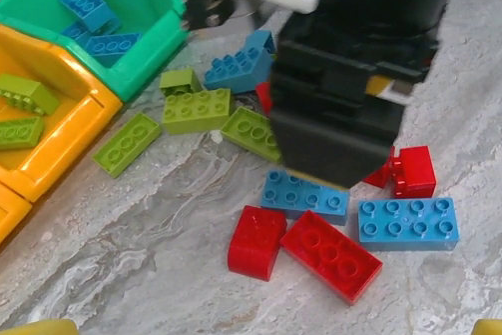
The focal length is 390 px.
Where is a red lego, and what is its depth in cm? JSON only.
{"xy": [325, 251], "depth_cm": 26.3}
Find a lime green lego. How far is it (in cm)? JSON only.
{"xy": [141, 131], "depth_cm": 37.3}
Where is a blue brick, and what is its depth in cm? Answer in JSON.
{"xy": [412, 224], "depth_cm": 26.2}
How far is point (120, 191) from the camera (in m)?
0.35
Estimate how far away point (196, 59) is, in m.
0.42
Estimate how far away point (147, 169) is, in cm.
35.8
